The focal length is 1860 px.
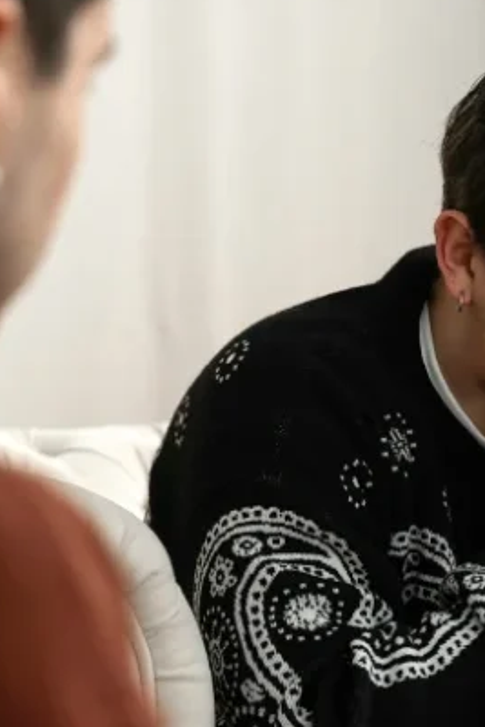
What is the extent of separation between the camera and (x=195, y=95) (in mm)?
2307

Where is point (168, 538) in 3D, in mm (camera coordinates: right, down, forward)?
(-62, 146, 1546)

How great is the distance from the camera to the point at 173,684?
1380mm

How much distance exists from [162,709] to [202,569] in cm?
14

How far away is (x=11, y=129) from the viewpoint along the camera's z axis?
0.62 meters

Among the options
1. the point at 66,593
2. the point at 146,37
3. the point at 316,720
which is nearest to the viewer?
the point at 66,593

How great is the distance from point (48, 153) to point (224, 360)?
35.4 inches

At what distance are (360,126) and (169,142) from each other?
0.35 metres

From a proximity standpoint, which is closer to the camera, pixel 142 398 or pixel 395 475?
pixel 395 475

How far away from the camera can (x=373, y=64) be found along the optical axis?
8.35 feet

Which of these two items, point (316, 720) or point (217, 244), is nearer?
point (316, 720)

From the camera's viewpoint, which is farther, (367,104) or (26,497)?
(367,104)

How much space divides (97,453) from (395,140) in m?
0.94

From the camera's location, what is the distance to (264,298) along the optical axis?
2435 millimetres

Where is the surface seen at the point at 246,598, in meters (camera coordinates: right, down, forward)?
(0.00, 0.18, 1.39)

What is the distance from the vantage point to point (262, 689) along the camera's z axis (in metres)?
1.38

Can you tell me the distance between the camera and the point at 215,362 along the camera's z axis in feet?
5.10

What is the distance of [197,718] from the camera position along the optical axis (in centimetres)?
139

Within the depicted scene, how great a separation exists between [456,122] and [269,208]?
33.2 inches

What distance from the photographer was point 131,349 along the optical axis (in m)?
2.29

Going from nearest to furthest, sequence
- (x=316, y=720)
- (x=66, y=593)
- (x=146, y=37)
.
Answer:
(x=66, y=593), (x=316, y=720), (x=146, y=37)

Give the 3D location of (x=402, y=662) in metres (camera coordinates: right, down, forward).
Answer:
(0.12, 0.22, 1.36)

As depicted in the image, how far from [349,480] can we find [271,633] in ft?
0.52
